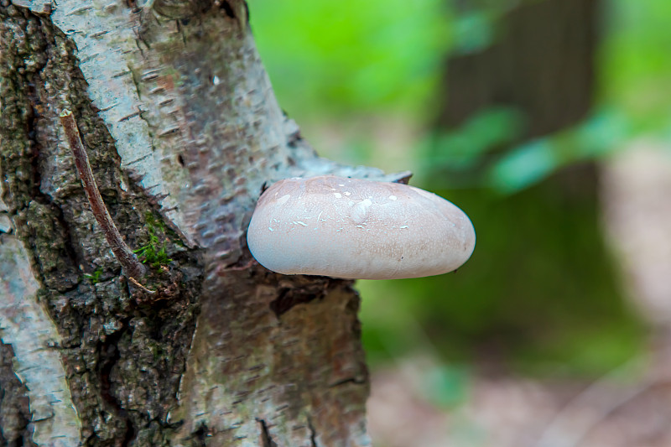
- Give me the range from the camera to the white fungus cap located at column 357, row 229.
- The white fungus cap located at column 357, row 229 is at a depth of 33.7 cm.
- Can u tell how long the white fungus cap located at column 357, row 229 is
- The estimate for the length of the white fungus cap located at column 357, row 229 is 10.0 cm.
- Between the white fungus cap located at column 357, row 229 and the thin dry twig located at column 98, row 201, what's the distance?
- The white fungus cap located at column 357, row 229 and the thin dry twig located at column 98, row 201 sit about 10.9 cm from each other.
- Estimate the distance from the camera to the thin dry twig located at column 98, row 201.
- The thin dry twig located at column 98, row 201 has a depth from the camera of 30.8 cm.
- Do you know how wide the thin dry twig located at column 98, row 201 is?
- The breadth of the thin dry twig located at column 98, row 201 is about 0.5 cm.
